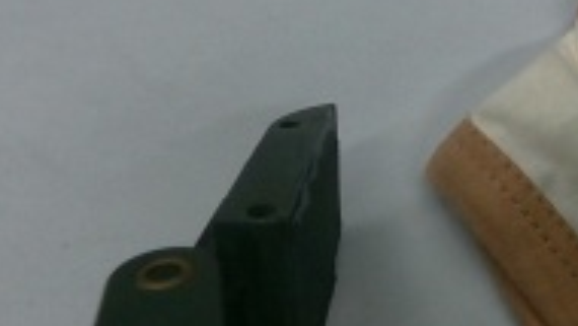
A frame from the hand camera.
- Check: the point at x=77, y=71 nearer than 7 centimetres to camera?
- no
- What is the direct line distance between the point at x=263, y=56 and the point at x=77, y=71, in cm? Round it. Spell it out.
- three centimetres
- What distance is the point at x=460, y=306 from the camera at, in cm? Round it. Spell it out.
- ten centimetres
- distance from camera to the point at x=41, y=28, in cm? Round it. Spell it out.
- fourteen centimetres
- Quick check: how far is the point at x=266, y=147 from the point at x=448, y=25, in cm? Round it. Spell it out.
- five centimetres
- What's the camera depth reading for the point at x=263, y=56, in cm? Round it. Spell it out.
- thirteen centimetres
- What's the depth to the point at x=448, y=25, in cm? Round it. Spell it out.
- twelve centimetres
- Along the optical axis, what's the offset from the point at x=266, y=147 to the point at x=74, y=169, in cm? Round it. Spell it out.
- four centimetres
